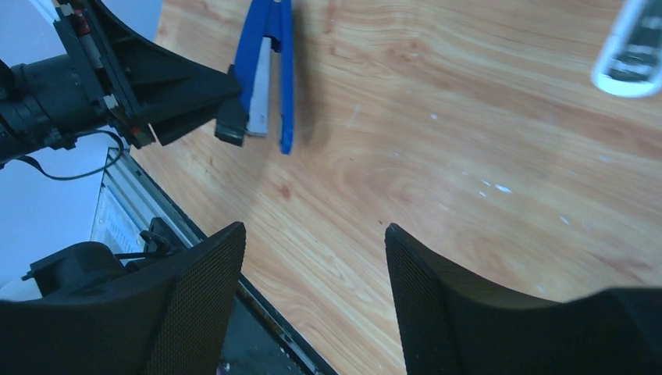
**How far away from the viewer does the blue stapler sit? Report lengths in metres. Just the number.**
0.295

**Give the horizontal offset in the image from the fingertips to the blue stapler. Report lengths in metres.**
left: 0.048

